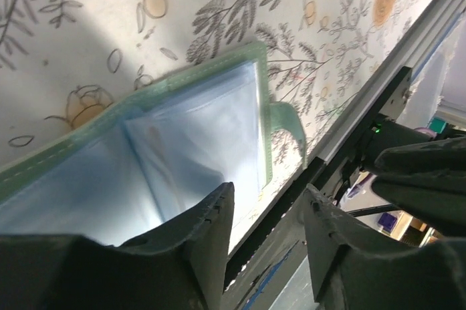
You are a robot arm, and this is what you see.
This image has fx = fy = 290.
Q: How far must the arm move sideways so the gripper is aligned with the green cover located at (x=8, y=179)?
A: 0.074 m left, roughly.
